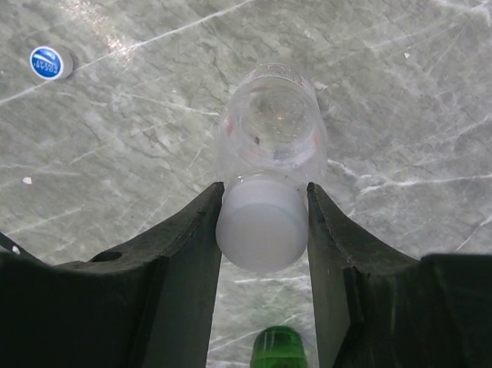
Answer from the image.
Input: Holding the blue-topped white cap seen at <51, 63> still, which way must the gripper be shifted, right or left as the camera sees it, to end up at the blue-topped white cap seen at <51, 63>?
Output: left
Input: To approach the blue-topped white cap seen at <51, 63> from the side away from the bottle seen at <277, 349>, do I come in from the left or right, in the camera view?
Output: left
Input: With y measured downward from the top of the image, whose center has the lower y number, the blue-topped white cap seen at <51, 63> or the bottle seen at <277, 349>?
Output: the blue-topped white cap
